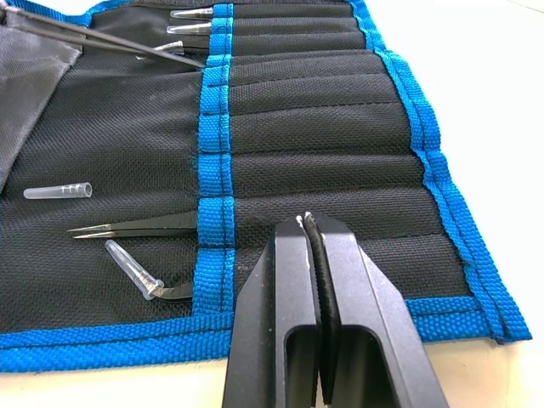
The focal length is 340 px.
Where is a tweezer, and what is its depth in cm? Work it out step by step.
Pixel: (174, 224)
Edges: (76, 238), (195, 222)
Size in pixels = √((195 - 76)² + (238 - 222)²) = 120 px
Real size ≈ 3.9 cm
Depth = focal length × real size / size in pixels = 340 × 3.9 / 120 = 11.1 cm
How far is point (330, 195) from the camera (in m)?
0.115
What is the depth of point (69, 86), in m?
0.155
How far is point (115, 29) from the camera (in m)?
0.186
